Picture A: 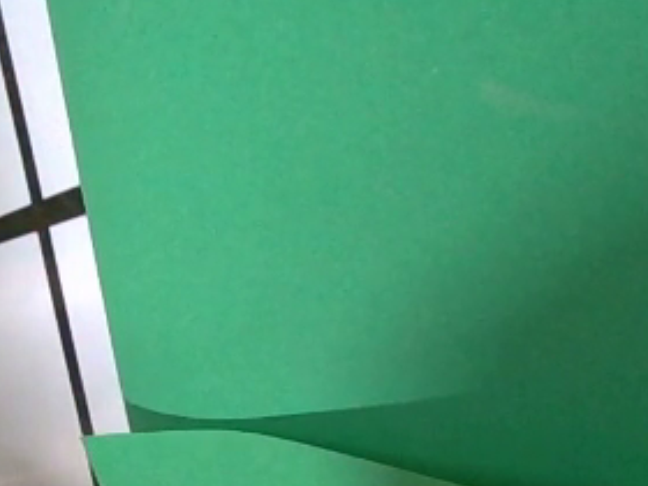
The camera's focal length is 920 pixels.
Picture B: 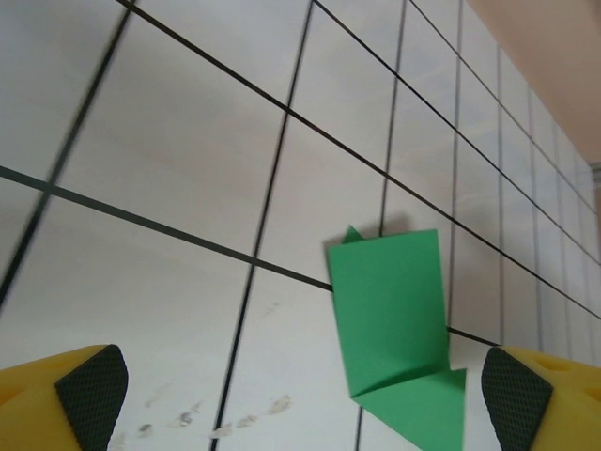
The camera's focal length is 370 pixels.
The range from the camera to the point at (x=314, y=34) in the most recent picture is 10.4 in.
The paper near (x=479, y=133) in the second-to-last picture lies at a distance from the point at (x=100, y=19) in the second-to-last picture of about 2.3 in.
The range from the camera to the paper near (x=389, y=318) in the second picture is 10.2 in.
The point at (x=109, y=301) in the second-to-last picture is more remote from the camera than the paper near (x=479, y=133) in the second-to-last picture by 1.9 in.
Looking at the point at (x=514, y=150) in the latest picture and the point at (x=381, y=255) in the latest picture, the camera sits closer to the point at (x=381, y=255) in the latest picture.
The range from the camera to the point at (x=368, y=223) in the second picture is 10.5 in.
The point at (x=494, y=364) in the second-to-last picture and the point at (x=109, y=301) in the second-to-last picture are 2.5 in apart.
